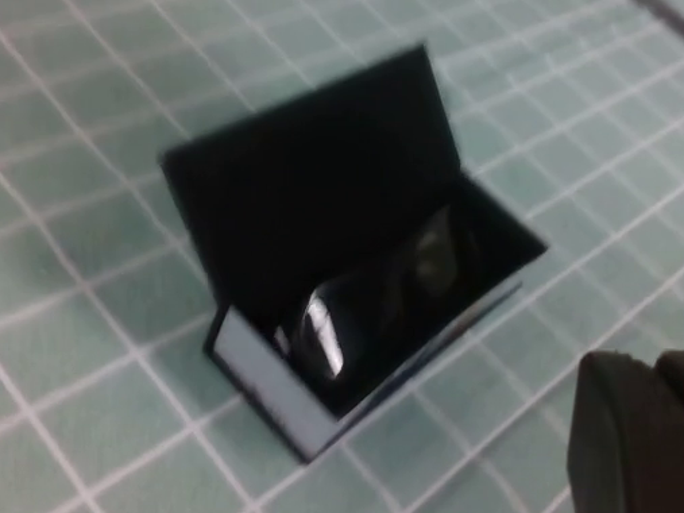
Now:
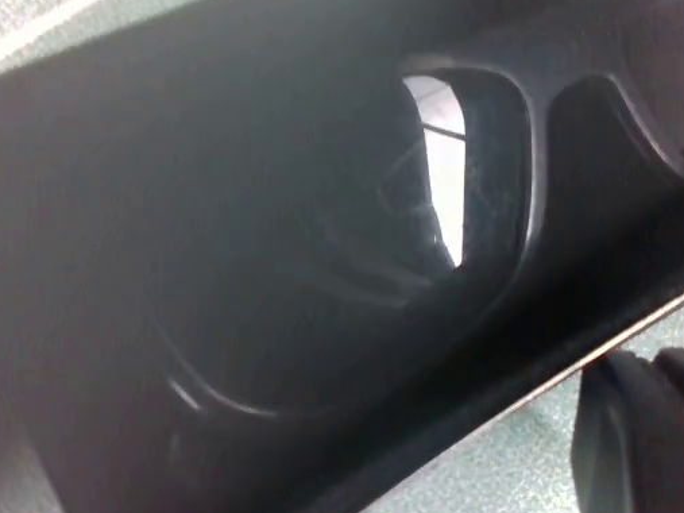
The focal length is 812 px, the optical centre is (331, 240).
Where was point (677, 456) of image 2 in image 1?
on the gripper
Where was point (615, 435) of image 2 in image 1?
on the gripper
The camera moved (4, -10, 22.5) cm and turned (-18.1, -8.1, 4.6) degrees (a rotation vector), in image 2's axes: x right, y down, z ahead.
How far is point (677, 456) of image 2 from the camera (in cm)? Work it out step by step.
In image 1: it moves with the camera, so can't triangulate
Depth: about 8.3 cm
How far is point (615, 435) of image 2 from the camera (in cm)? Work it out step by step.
In image 1: it moves with the camera, so can't triangulate
Depth: about 9.2 cm
